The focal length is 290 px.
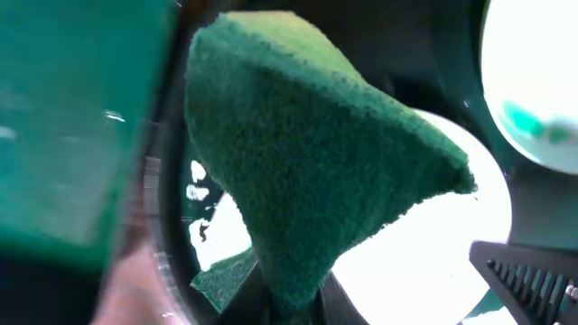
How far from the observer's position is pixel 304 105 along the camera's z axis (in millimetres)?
66

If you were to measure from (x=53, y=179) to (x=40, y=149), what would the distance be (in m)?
0.02

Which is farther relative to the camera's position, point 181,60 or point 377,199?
point 181,60

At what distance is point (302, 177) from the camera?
0.226ft

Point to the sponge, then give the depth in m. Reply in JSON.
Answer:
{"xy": [315, 181], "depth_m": 0.069}

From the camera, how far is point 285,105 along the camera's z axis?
0.07 meters

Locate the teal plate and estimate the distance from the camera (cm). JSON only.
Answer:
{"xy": [533, 81], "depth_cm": 16.1}

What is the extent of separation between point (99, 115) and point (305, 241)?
0.14 meters

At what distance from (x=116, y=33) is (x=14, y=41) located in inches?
1.94

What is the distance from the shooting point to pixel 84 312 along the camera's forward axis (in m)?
0.20

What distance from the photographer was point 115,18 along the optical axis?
0.14 metres

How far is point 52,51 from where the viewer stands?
0.14 meters

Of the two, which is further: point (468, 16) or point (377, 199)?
point (468, 16)

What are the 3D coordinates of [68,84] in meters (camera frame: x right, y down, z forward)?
(-0.116, -0.041, 0.151)

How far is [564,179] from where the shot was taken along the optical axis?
7.64 inches

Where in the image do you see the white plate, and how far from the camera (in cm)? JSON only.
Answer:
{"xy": [424, 262], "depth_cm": 21.0}

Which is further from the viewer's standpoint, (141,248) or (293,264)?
(141,248)

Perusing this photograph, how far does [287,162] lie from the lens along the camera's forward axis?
69 mm

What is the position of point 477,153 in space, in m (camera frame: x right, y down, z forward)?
(0.117, -0.006, 0.183)

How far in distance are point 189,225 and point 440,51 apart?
17.8 centimetres
